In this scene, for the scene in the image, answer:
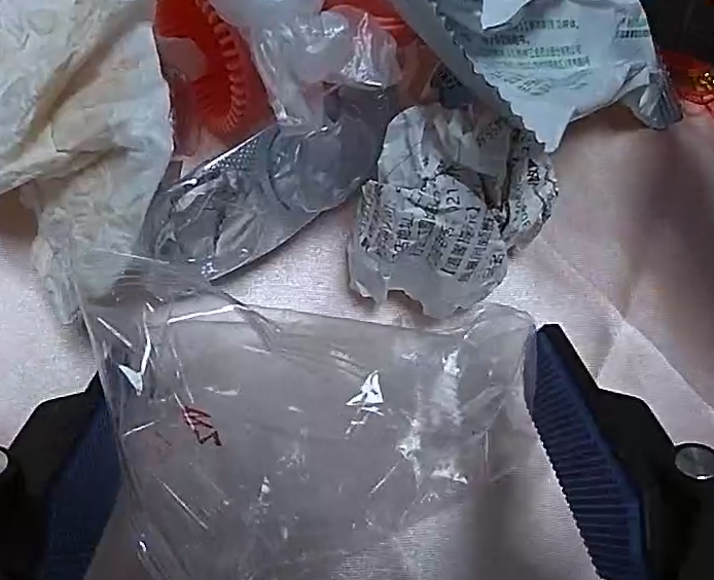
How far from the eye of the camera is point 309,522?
124 millimetres

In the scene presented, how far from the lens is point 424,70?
0.113m

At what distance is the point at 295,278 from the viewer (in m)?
0.139

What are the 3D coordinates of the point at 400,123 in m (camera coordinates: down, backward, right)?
(-0.029, -0.110, 0.008)

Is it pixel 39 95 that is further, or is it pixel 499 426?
pixel 499 426

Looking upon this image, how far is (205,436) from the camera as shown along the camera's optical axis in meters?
0.121

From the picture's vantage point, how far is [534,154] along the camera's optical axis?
4.65 inches

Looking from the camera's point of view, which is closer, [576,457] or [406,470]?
[576,457]

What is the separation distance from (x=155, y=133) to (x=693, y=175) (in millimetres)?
163

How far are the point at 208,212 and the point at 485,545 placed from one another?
3.63 inches

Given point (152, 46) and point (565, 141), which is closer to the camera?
point (152, 46)

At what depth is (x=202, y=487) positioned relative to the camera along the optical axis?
120 mm

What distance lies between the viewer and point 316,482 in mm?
126

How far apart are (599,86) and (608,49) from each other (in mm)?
14

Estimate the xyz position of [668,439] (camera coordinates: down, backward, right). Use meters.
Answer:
(0.024, -0.086, 0.046)

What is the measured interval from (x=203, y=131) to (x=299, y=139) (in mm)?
17

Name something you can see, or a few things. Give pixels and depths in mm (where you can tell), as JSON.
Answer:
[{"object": "white tissue", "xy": [56, 110], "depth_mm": 95}, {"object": "silver foil wrapper", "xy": [539, 38], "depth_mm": 125}, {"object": "flat clear plastic bag", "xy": [323, 439]}]

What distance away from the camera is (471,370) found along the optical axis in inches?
5.46
